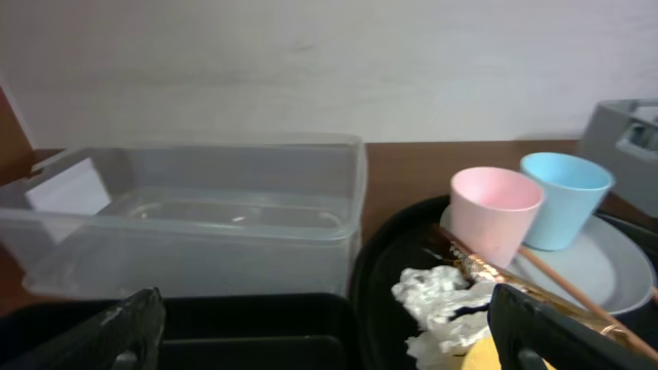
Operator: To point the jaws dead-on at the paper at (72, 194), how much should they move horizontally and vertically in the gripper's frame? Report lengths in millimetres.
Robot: The in-plane displacement from the gripper axis to the paper at (72, 194) amounts to 277 millimetres to the left and 93 millimetres down.
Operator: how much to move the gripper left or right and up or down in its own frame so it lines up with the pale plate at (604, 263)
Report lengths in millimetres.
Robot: Aligning the claw with the pale plate at (604, 263) in the end effector's frame takes 275 millimetres to the right and 144 millimetres down.
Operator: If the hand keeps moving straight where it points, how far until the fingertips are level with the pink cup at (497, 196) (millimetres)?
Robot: 220 millimetres along the approach axis.
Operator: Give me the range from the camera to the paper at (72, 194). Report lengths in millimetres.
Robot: Around 355 millimetres.
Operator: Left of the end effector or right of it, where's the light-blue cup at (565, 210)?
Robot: The answer is right.
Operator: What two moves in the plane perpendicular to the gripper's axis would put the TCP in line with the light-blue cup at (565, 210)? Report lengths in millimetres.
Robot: The gripper should go 223 millimetres to the right and 87 millimetres down.
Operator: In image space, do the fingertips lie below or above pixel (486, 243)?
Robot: In the photo, the fingertips are below pixel (486, 243).
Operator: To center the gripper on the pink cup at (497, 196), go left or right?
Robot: Right, as far as I can tell.
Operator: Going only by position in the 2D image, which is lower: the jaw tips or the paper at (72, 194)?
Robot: The jaw tips are lower in the 2D image.
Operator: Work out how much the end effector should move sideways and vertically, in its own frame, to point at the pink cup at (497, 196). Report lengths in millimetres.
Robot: To center the pink cup at (497, 196) on the tool axis, the gripper moves 165 millimetres to the right and 82 millimetres down.
